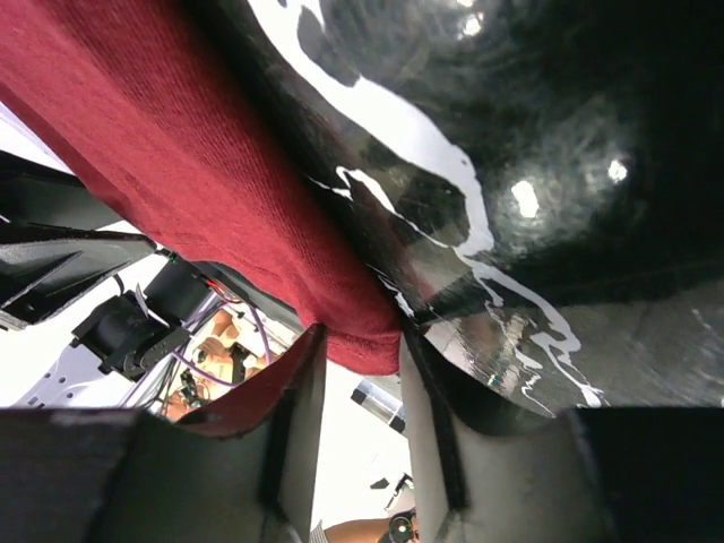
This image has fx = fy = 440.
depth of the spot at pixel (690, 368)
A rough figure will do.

6 cm

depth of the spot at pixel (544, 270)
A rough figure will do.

7 cm

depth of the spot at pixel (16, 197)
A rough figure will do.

25 cm

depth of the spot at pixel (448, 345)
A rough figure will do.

14 cm

